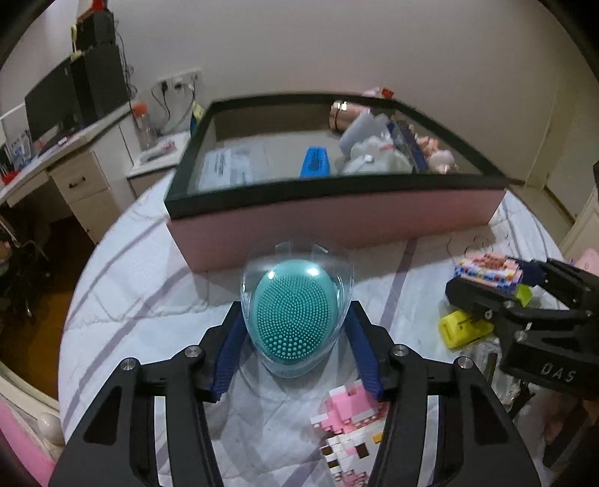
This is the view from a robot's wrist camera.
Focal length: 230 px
Query: How far does the camera sit from the surface at x=127, y=351? Roughly is fine.
Result: 0.10 meters
Query: Camera distance of the surface at x=408, y=158? Roughly is fine.
Result: 0.19 meters
Query: 0.6 meters — is the surface at x=271, y=149 closer than that to the camera? Answer yes or no.
Result: yes
Query: Could you estimate how much farther the surface at x=159, y=102 is from the camera than the surface at x=266, y=101? Roughly is fine.
Result: 0.62 meters
Query: What's farther from the viewpoint: the surface at x=182, y=106 or the surface at x=394, y=253?
Result: the surface at x=182, y=106
Query: The surface at x=159, y=102 to the surface at x=271, y=149, how far? Roughly is fine.
Result: 1.13 meters
Query: How far are the surface at x=182, y=106 and the surface at x=127, y=351 from each other? Roughly is fine.
Result: 1.25 meters
